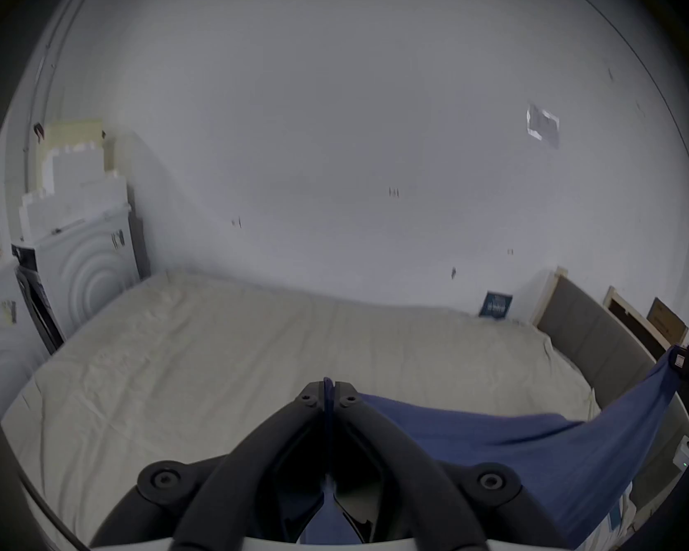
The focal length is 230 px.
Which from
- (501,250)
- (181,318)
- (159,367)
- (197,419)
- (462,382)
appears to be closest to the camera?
(197,419)

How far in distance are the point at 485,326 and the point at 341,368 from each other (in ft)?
2.33

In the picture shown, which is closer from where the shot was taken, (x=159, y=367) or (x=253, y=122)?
(x=159, y=367)

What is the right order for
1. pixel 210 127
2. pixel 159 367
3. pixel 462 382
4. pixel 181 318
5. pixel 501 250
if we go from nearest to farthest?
pixel 159 367 < pixel 462 382 < pixel 181 318 < pixel 210 127 < pixel 501 250

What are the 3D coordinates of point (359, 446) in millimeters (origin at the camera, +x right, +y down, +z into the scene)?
(6, 58, 65)

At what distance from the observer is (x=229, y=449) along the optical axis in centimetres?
34.9

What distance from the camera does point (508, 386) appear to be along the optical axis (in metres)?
0.59

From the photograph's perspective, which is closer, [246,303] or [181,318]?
[181,318]

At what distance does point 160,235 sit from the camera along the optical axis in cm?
96.6

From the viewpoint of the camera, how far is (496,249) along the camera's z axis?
3.011 feet

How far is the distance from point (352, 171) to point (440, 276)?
22.75 inches

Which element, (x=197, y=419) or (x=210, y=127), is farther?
(x=210, y=127)

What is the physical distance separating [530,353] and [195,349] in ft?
4.03

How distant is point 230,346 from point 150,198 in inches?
36.98

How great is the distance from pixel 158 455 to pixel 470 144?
1.33 metres

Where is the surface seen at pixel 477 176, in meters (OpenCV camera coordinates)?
(0.542, -0.401, 0.801)

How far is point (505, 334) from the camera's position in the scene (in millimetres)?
870

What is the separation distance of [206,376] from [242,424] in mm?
174

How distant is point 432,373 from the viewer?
0.64m

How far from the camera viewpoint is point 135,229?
0.95 metres

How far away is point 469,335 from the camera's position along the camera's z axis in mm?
845

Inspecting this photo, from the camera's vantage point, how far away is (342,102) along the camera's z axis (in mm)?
722

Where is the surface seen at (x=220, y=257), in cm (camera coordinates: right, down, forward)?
(-58.5, -8.7, 100.3)
